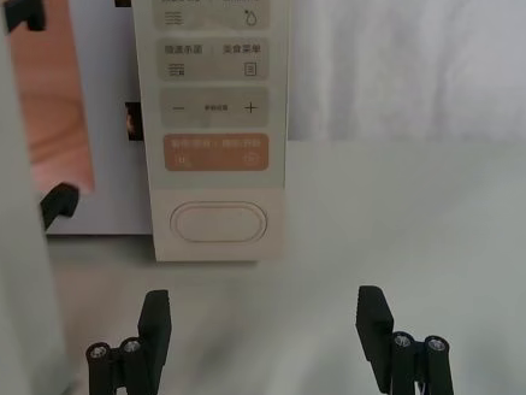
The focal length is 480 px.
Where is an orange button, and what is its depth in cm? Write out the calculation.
Position in the image: (189, 153)
Opposite edges: (164, 152), (267, 152)
Span in the image = 267 - 164 = 103 px
Physical span: about 5.8 cm
Distance from the camera = focal length * physical span / span in the image = 480 * 5.8 / 103 = 27.0 cm
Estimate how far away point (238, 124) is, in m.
0.260
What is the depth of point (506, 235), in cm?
34.6
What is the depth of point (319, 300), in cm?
28.4
